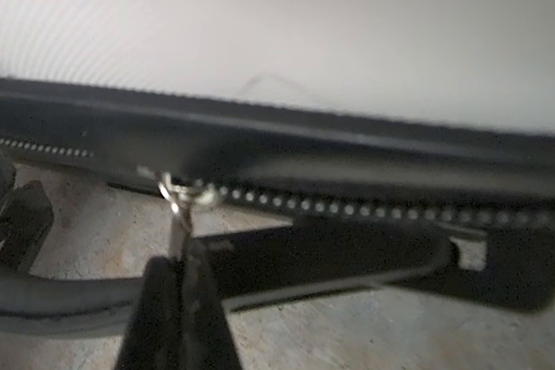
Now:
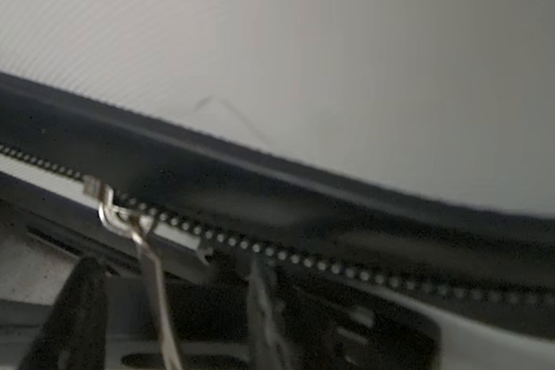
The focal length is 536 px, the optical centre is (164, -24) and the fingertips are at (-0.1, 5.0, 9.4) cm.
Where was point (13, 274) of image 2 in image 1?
[103, 225]
